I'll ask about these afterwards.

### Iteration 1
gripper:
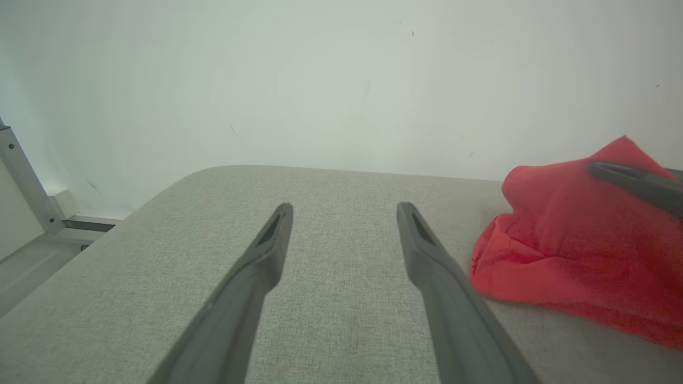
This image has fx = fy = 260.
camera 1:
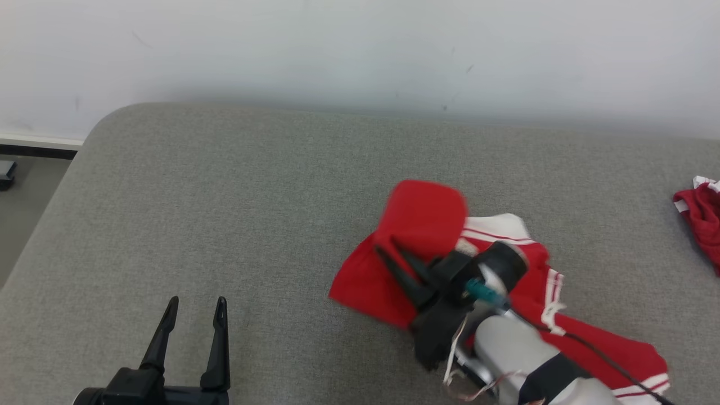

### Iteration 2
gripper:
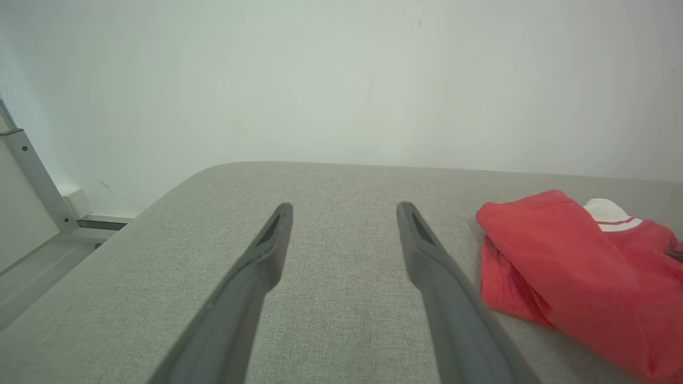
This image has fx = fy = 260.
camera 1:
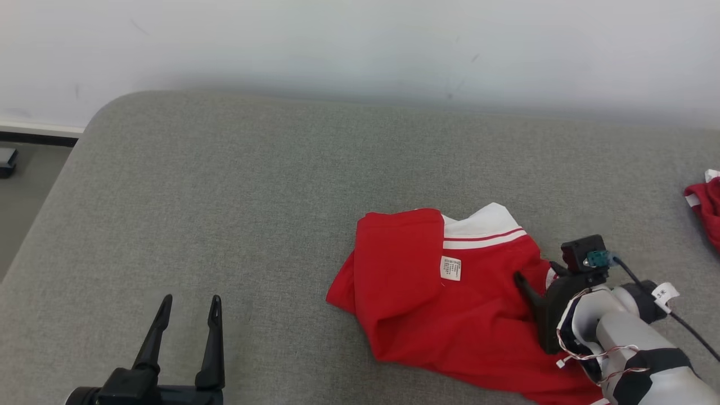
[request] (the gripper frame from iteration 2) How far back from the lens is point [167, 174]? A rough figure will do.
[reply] 724 millimetres
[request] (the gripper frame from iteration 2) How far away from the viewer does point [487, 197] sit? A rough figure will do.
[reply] 372 millimetres
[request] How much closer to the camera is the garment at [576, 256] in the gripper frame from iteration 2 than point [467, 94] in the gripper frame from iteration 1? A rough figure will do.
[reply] 357 millimetres
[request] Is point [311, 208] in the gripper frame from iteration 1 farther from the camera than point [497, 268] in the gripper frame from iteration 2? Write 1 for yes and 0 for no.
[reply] 1
